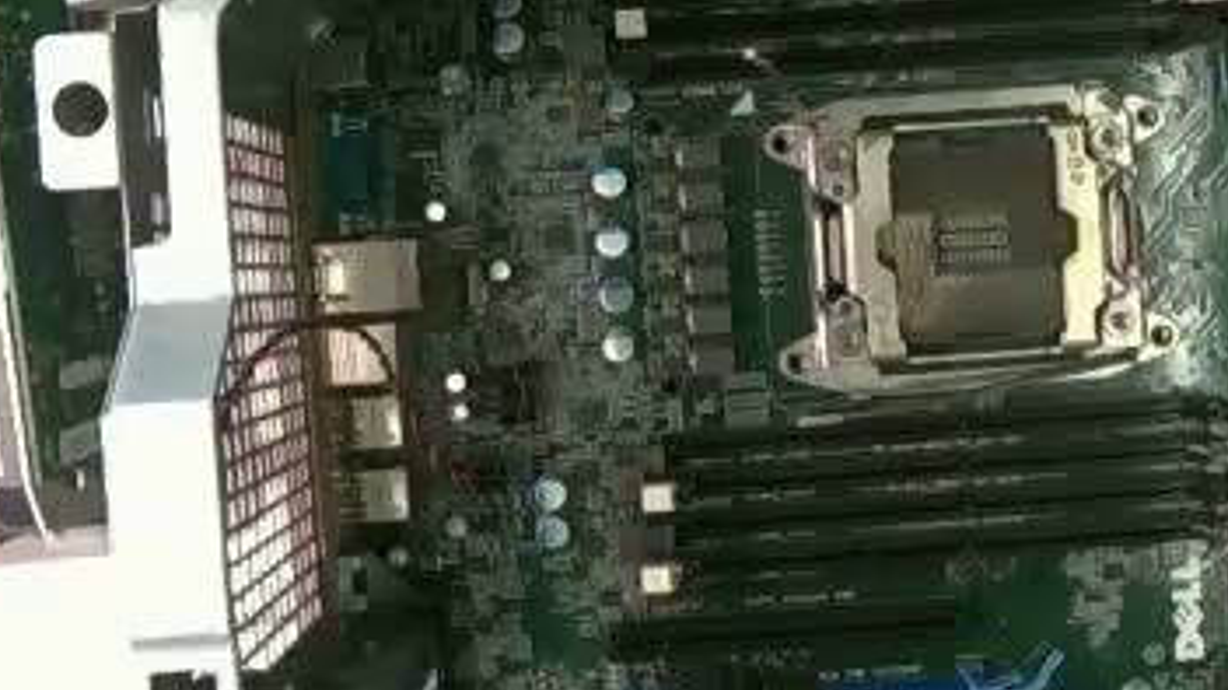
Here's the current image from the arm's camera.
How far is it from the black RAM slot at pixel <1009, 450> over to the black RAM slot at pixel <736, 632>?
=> 8.4 centimetres
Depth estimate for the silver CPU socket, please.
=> 35.2 centimetres
